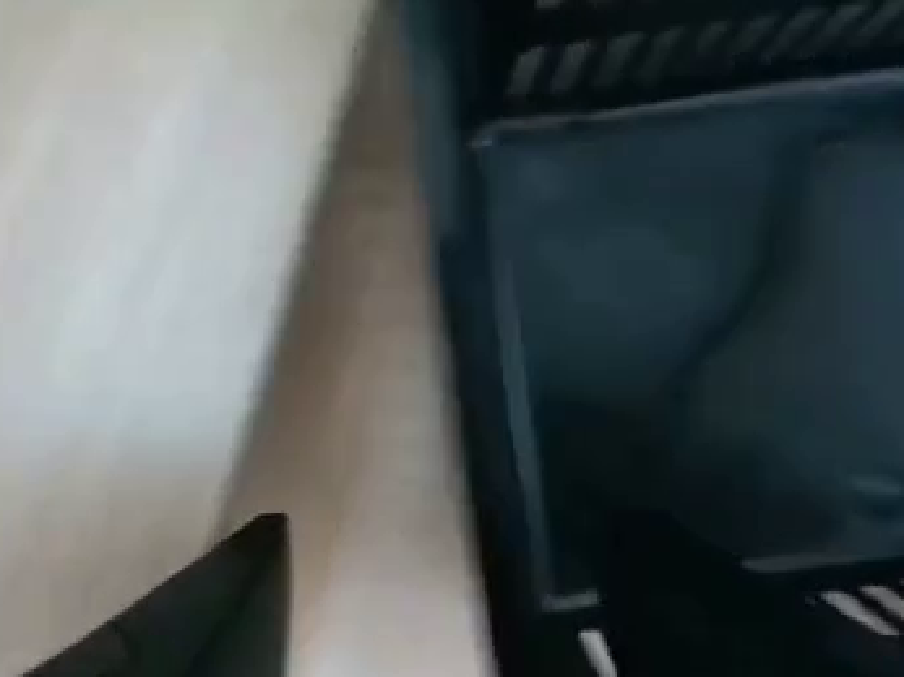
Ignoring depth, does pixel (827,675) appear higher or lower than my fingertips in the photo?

Lower.

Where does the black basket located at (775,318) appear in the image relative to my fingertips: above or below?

Above.

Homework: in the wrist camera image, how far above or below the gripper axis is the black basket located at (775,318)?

0.023 metres up.

